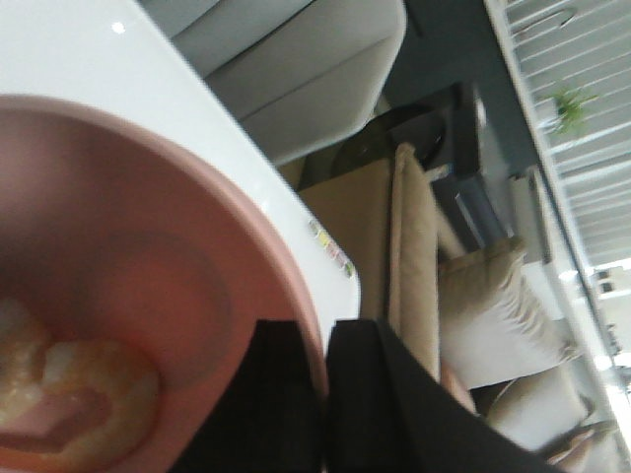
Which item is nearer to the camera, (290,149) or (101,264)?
(101,264)

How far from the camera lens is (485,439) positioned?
0.071m

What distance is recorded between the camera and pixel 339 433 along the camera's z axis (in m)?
0.079

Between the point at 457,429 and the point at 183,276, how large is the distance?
107 millimetres

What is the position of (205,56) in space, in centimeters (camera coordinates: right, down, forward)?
(-23.0, -36.3, 105.0)

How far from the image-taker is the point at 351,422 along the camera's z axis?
8.0cm

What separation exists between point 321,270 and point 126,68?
41.2cm

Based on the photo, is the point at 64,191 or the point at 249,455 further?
the point at 64,191

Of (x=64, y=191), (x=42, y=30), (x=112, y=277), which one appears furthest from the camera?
(x=42, y=30)

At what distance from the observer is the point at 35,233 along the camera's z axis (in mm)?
150

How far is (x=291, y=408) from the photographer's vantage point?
0.265 feet

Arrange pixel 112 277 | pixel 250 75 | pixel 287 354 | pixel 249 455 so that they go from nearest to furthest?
pixel 249 455 < pixel 287 354 < pixel 112 277 < pixel 250 75

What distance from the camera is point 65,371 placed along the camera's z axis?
0.526 ft

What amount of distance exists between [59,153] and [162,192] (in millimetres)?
27

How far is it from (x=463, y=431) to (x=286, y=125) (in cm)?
106.1

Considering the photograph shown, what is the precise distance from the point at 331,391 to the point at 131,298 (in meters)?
0.099

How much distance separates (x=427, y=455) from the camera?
2.61 inches

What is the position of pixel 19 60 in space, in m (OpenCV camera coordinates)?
(-0.254, -0.143, 0.424)

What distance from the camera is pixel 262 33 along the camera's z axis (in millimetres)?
1039

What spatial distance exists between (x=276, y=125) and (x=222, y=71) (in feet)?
0.553

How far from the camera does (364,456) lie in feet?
0.239

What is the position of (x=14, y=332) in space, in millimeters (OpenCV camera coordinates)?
(-96, 35, 159)
